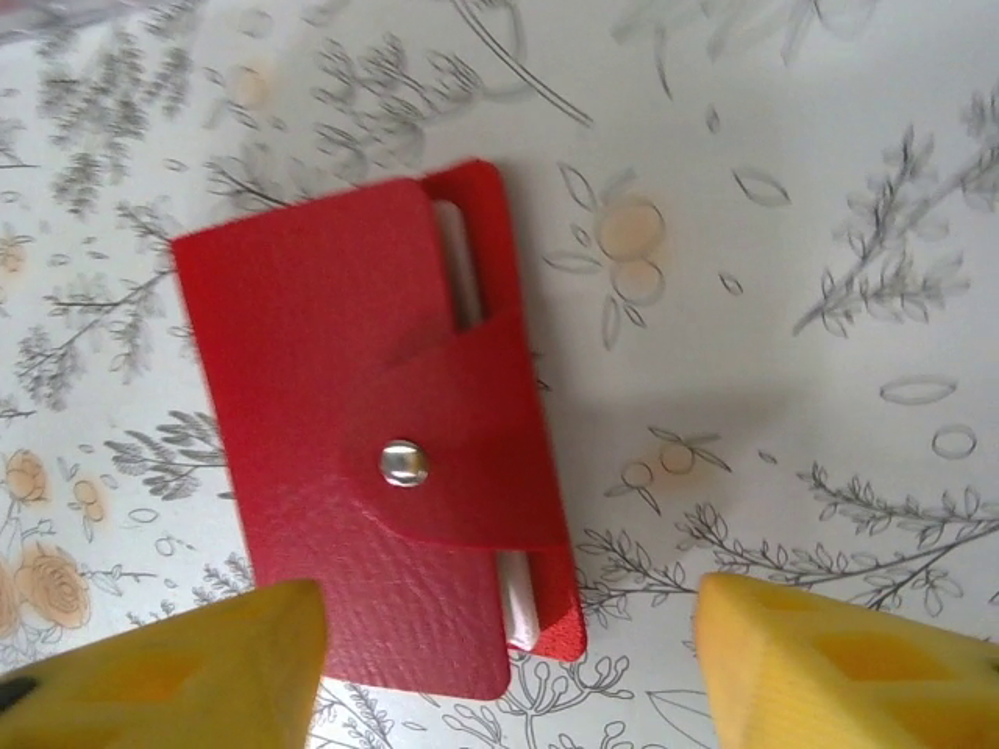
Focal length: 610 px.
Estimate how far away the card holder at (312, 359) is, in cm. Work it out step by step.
Actual size: about 10.6 cm
Edges: (332, 196), (453, 696)
Size in pixels = sqrt((453 - 332)^2 + (696 - 196)^2) = 514 px
Distance from the camera = focal length * actual size / size in pixels = 610 * 10.6 / 514 = 12.6 cm
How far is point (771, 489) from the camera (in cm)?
11.8
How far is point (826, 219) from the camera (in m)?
0.106
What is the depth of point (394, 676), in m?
0.134
